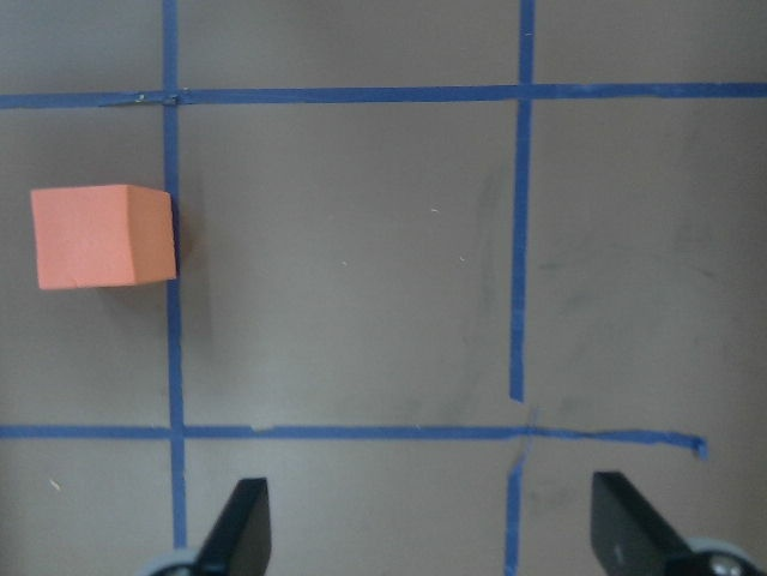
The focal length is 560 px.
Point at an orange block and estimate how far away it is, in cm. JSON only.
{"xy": [100, 234], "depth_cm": 33.2}
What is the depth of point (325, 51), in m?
0.38
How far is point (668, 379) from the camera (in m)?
0.39
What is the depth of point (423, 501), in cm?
40.5
